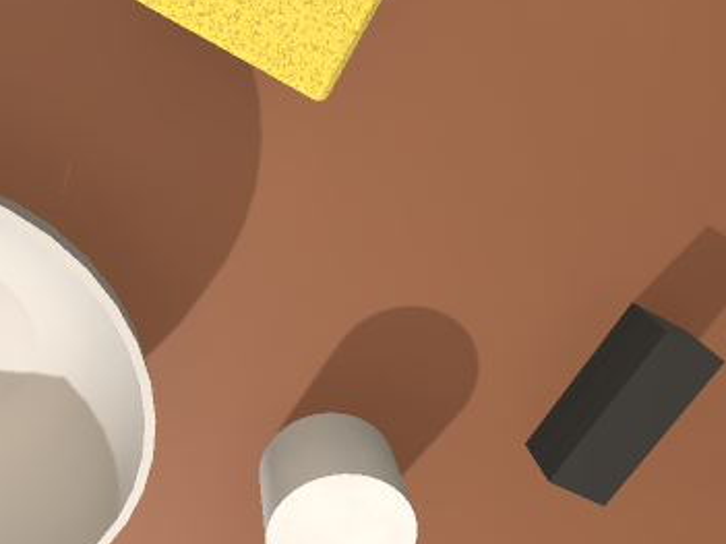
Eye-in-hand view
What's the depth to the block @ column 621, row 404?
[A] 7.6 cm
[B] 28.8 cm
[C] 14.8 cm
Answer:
B
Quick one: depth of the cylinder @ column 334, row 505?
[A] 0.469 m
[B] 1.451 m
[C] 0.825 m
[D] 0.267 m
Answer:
D
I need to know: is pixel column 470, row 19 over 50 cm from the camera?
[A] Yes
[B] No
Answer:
B
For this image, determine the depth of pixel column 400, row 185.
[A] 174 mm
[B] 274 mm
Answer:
B
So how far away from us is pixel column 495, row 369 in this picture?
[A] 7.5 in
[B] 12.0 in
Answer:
B
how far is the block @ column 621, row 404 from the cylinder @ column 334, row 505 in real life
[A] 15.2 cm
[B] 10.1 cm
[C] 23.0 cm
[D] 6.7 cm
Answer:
B
